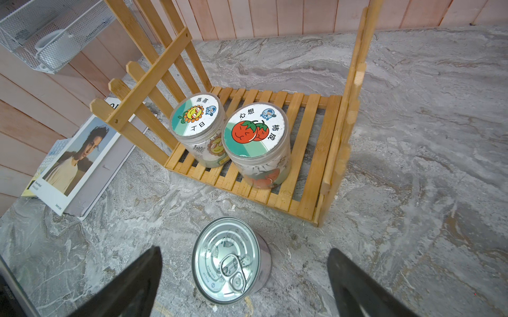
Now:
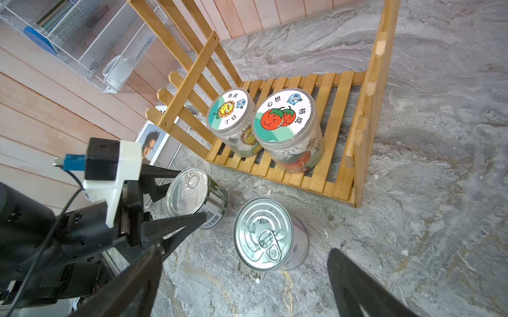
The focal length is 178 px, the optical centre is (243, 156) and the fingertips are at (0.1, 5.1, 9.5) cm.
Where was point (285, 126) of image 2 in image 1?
[257, 141]
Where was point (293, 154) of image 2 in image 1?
[263, 171]
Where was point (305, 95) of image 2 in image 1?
[279, 112]
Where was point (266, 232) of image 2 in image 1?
[231, 257]
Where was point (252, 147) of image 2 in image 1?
[218, 157]
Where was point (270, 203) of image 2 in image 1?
[236, 223]
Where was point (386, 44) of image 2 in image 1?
[363, 75]
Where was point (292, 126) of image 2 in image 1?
[264, 142]
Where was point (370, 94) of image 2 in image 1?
[351, 122]
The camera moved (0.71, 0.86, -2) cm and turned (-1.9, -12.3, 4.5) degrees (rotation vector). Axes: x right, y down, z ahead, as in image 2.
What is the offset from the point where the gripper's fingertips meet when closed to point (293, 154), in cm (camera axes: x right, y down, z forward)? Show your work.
Same point in image 1: (263, 171)
Lens distortion: small
Corrected for the turn = (263, 171) rotated by (1.9, 12.3, -4.5) degrees = (304, 162)
Shift in x = 304 - 293 = 11 px
Pixels from centre = 304 - 243 = 61 px
Depth = (focal length * move right - pixels from centre * move ahead) / shift = (178 * 0.71 - 61 * (-2)) / 11 = (126.38 - (-122)) / 11 = 248.38 / 11 = 22.6 cm
Right of the camera = (x - centre x) * depth / focal length = (293 - 243) * 22.6 / 178 = 6.3 cm
Down from the camera = (y - centre y) * depth / focal length = (154 - 156) * 22.6 / 178 = -0.3 cm
Offset = (right, down, depth) - fingertips = (6.3, -0.3, 22.6) - (0.1, 5.1, 9.5) = (6.2, -5.4, 13.1) cm
Is that point where the fingertips would close? no
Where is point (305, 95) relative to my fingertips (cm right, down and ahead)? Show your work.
Same point in image 1: (279, 112)
Lens distortion: small, but non-square pixels can throw off triangulation
Depth ~ 22.0 cm
Right of the camera ~ 7.7 cm
Down from the camera ~ -7.0 cm
Offset = (right, down, depth) - fingertips = (7.7, -7.0, 22.0) - (0.1, 5.1, 9.5) = (7.6, -12.1, 12.5) cm
Is that point where the fingertips would close? no
